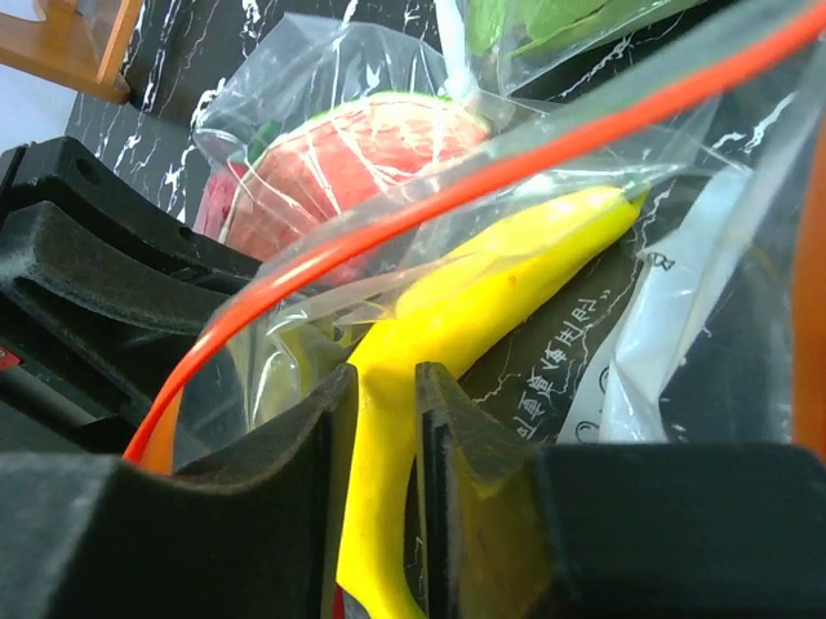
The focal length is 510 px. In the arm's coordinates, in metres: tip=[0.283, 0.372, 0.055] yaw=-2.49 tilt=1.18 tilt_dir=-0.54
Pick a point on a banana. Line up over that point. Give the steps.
Banana: pixel (516, 258)
Spot straight below the gripper: (460, 374)
Gap right in the picture ≈ 0.035 m
Gap up in the picture ≈ 0.031 m
Picture right, in the arm's axes = (cos(yaw), sin(yaw)) = (cos(-2.49), sin(-2.49)) = (-0.795, -0.606)
Picture up, in the arm's axes = (-sin(yaw), cos(yaw)) = (0.606, -0.795)
Move = gap right × picture right + gap up × picture up = 0.035 × (-0.795, -0.606) + 0.031 × (0.606, -0.795) = (-0.009, -0.046) m
Goal = tip + move = (0.283, 0.372) + (-0.009, -0.046) = (0.274, 0.326) m
Length of the move = √((-0.009)² + (-0.046)²) = 0.047 m
Lined up before moving (within 0.02 m)? 0.047 ≥ 0.02, so no
